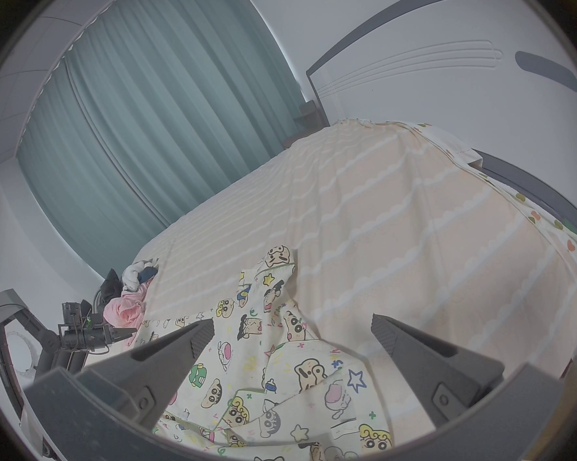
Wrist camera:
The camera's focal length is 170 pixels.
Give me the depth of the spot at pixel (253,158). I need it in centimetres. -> 142.7 centimetres.
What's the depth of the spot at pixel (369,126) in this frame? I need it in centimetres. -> 46.8 centimetres.
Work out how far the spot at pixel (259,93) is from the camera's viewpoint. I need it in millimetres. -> 1181 millimetres.
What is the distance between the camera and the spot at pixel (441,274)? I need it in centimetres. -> 15.8 centimetres.
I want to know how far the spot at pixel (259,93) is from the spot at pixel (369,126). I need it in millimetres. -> 1196 millimetres.
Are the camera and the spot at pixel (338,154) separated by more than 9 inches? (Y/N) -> Y.
